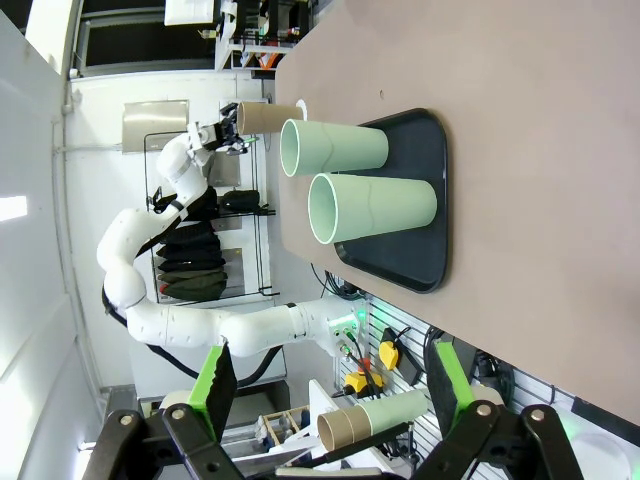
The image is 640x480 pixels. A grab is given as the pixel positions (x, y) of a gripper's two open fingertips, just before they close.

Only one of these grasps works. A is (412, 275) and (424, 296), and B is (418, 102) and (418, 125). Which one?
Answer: B

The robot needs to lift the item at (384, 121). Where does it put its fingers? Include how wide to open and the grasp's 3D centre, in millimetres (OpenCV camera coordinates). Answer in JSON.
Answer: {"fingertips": [[417, 298], [418, 273]], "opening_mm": 39, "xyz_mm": [144, 55, 531]}

